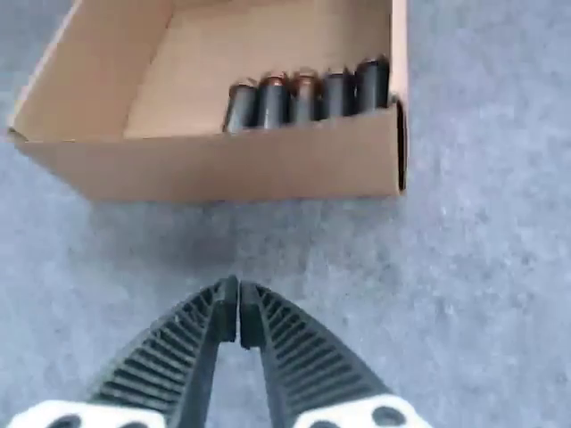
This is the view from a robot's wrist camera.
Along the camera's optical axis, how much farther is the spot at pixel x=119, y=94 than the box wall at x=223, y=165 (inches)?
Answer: ~3.1 inches
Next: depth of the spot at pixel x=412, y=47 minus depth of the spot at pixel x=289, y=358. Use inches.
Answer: ~5.7 inches
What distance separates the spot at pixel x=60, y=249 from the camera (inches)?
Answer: ~9.4 inches
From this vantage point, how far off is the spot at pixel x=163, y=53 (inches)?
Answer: ~12.0 inches
